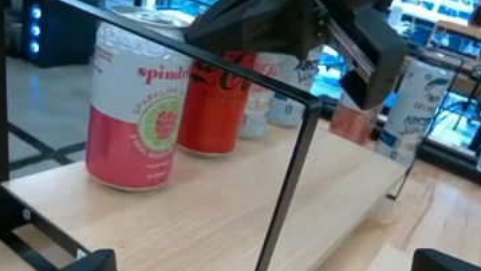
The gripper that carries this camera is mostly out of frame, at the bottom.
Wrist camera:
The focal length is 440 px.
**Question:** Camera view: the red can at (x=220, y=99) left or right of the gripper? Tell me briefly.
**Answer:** Left.

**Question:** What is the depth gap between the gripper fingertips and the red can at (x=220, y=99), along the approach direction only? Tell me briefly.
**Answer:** Something like 0.29 m.

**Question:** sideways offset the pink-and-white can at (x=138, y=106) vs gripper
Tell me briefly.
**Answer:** Around 0.07 m to the left.

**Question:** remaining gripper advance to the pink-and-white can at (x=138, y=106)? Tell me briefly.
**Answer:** Estimated 0.20 m.

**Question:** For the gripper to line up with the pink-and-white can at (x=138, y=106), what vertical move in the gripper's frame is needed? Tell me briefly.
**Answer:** Just 0.01 m up.

